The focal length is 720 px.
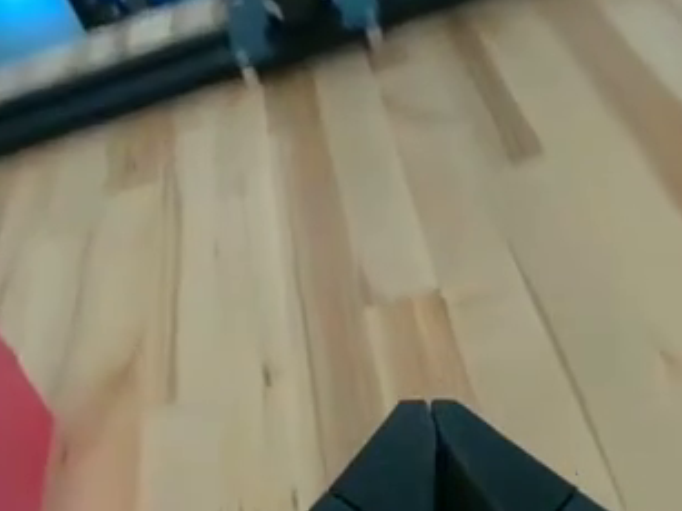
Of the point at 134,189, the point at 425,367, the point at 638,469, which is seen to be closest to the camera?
the point at 638,469

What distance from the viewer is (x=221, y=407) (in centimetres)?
37.2

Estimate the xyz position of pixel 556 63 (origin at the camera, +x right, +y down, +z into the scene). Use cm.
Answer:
(14.8, -13.1, 50.0)

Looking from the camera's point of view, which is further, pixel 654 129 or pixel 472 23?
pixel 472 23

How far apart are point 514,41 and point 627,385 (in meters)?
0.305

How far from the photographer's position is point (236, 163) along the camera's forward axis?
0.526 metres

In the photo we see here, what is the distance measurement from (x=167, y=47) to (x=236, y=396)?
39.4 cm

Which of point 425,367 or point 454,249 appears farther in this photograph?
point 454,249

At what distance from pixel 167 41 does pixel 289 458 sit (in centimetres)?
45.6

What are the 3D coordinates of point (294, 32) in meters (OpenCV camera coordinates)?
(-0.037, -0.178, 0.595)

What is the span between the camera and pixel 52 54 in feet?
2.431

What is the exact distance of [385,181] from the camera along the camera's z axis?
463 mm

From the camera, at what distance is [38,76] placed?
0.705 m

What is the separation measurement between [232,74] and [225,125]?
68 millimetres

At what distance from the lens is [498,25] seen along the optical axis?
21.75 inches

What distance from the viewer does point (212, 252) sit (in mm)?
463

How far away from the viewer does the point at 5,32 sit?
3.136m

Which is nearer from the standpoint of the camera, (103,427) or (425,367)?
(425,367)

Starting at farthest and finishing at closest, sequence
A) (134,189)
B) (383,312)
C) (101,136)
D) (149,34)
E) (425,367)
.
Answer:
(149,34) → (101,136) → (134,189) → (383,312) → (425,367)

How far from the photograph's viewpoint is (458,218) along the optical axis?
1.376 feet

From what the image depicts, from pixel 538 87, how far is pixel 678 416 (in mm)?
261

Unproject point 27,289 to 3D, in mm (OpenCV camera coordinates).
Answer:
(-211, 24, 493)

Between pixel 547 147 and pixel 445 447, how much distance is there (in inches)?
15.07
